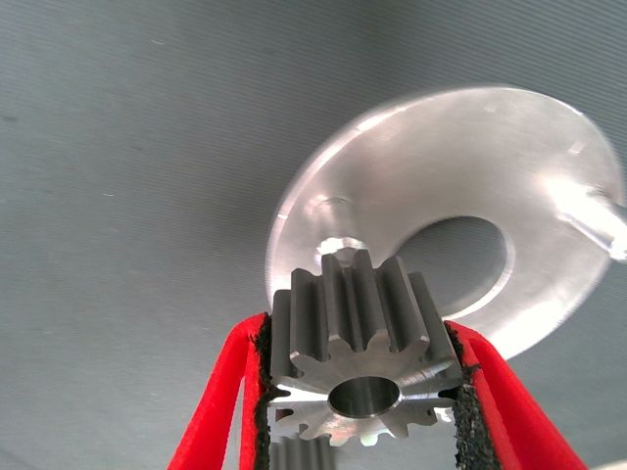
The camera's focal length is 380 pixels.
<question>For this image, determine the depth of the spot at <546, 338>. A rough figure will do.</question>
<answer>Approx. 18 cm.</answer>
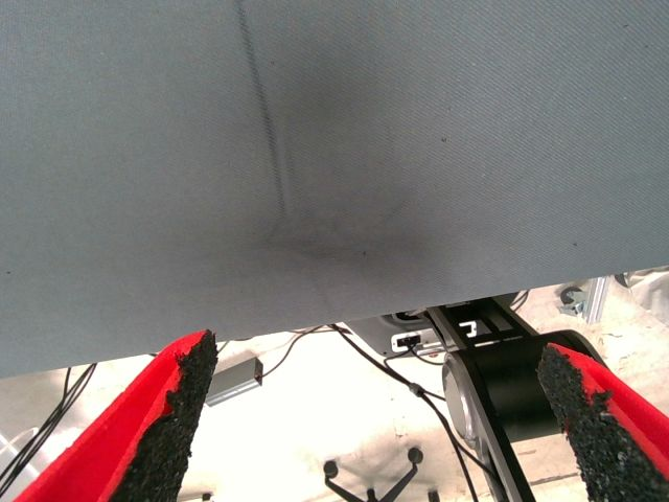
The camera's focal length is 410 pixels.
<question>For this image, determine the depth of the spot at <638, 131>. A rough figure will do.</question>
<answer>Approx. 18 cm.</answer>
